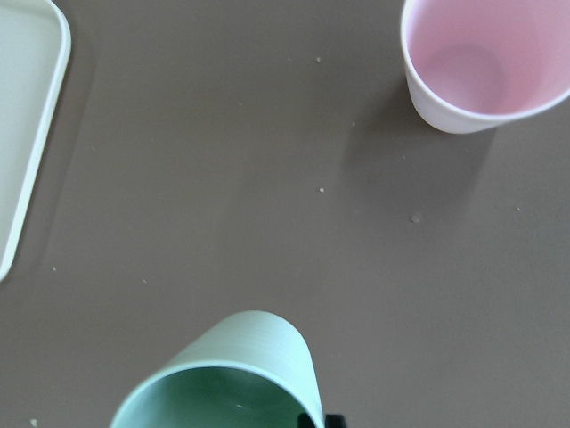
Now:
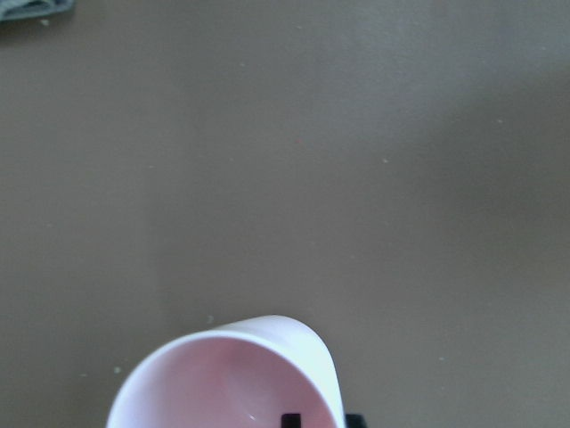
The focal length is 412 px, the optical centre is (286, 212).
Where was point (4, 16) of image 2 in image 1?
out of view
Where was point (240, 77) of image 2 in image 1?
out of view
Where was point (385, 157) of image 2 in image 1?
out of view
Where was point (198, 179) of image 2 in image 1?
out of view
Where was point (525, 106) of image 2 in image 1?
out of view
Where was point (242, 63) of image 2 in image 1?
out of view
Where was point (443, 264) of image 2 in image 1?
out of view
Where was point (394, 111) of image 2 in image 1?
out of view
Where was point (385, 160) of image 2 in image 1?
out of view
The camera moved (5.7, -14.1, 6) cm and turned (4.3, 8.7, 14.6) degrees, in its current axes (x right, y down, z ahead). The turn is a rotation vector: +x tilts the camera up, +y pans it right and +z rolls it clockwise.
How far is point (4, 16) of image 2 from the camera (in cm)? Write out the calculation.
Match in image 1: out of view, so can't triangulate
Depth by eye: about 21.3 cm
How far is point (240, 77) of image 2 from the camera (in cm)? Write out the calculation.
Match in image 1: out of view, so can't triangulate
Depth by eye: about 21.4 cm
